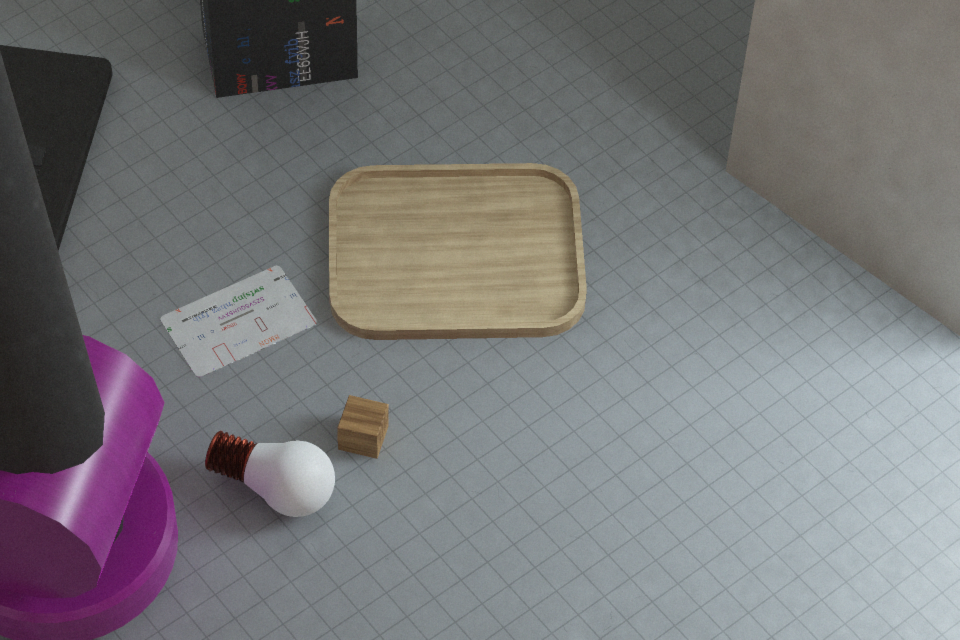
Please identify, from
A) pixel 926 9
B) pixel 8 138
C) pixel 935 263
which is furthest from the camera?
pixel 935 263

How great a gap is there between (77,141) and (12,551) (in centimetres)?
36.7

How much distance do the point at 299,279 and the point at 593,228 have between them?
19.6 cm

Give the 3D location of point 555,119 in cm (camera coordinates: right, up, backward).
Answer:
(5.1, 13.6, -165.7)

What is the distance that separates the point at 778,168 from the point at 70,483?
53.0cm

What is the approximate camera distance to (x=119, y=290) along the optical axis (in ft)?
5.12

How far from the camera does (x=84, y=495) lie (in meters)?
1.32

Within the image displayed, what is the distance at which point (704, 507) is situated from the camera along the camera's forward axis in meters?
1.48

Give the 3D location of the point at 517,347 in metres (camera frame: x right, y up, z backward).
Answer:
(0.024, -0.017, -1.545)

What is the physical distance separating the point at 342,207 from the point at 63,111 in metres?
0.20

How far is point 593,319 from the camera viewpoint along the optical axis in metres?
1.56

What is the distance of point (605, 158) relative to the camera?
64.49 inches

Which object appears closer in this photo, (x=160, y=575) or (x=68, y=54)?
(x=160, y=575)

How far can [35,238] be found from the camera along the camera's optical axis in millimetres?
1192

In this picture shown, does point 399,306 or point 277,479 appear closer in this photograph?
point 277,479

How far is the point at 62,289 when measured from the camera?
4.083 ft

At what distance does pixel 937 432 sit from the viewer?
59.68 inches
